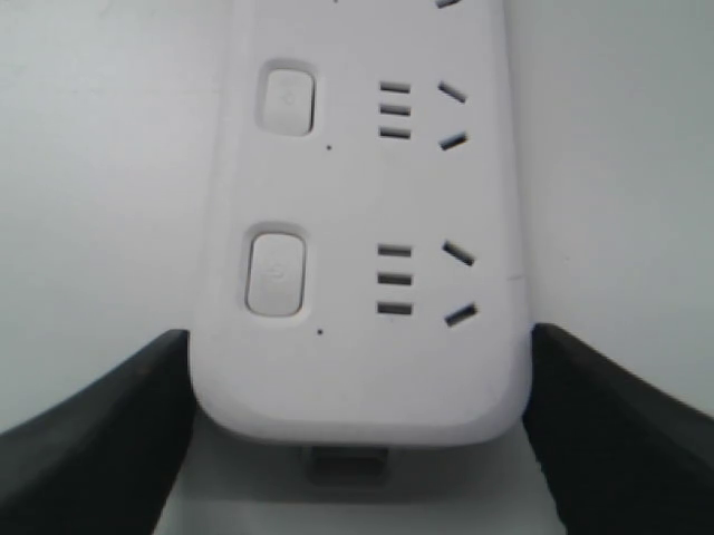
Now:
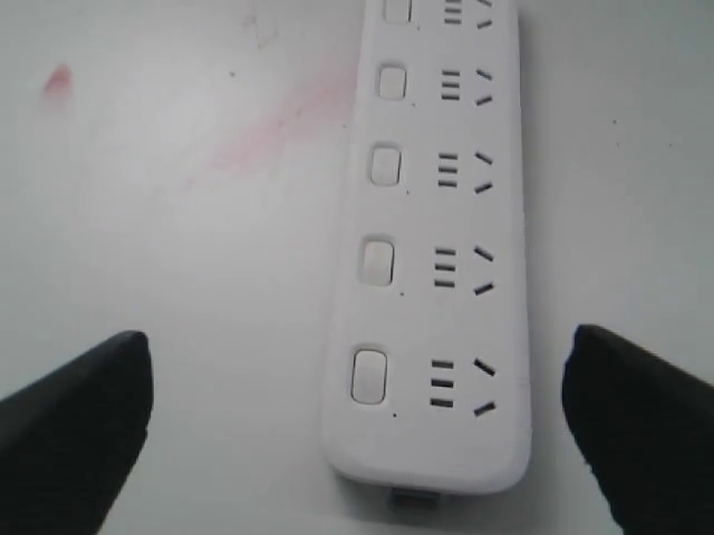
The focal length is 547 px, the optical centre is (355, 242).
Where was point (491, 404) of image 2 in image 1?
[470, 307]
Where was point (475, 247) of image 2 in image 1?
[440, 83]
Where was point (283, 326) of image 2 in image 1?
[140, 215]
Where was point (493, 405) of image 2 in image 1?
[474, 308]
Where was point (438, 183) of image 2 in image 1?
out of view
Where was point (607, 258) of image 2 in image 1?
[601, 123]
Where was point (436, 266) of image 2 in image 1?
[382, 109]
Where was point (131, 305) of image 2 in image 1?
out of view
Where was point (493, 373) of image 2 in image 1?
[472, 263]
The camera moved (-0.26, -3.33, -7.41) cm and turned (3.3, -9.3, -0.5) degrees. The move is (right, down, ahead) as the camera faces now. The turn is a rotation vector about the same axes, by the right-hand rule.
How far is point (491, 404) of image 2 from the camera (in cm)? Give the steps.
Same point in image 1: (470, 307)
Lens distortion: small
Without the rotation = (470, 307) rotated by (-3.3, 9.3, 0.5) degrees = (568, 345)
Parallax in x = 568 - 491 = 77 px
Pixels from centre = 568 - 355 = 213 px
Depth = (focal length * move right - pixels from centre * move ahead) / parallax = (547 * (-0.26) - 213 * (-7.41)) / 77 = (-142.22 - (-1578.33)) / 77 = 1436.11 / 77 = 18.7 cm
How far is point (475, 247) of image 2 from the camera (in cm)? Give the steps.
Same point in image 1: (440, 83)
Lens distortion: small
Without the rotation = (440, 83) rotated by (-3.3, 9.3, 0.5) degrees = (533, 112)
Parallax in y = 112 - 247 = -135 px
Pixels from centre = 112 - 242 = -130 px
Depth = (focal length * move down - pixels from centre * move ahead) / parallax = (547 * (-3.33) - (-130) * (-7.41)) / (-135) = (-1821.51 - 963.3) / (-135) = -2784.81 / (-135) = 20.6 cm
